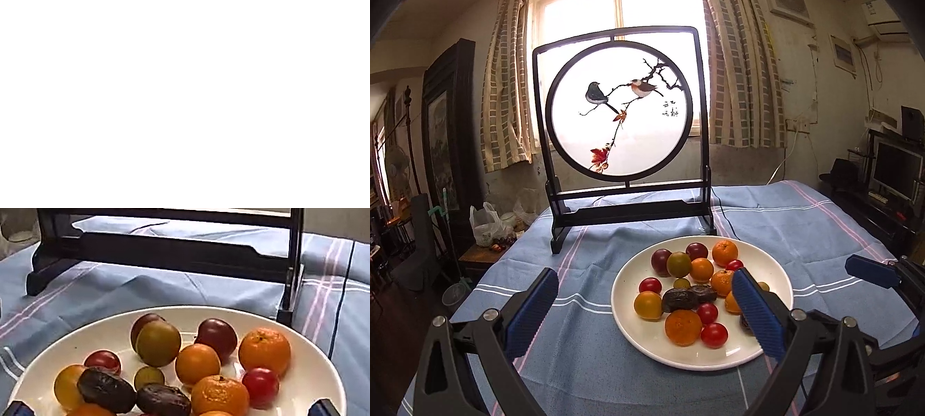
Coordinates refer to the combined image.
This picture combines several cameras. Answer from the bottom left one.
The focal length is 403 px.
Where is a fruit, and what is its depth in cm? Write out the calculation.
Pixel: (215, 395)
Endpoints: (191, 393), (249, 402)
Apparent span = √((249 - 191)² + (402 - 393)²) = 59 px
Physical span ≈ 4.3 cm
Depth = focal length · physical span / apparent span = 403 · 4.3 / 59 = 29.4 cm
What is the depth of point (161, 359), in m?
0.36
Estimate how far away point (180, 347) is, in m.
0.37
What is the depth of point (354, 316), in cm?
43.7
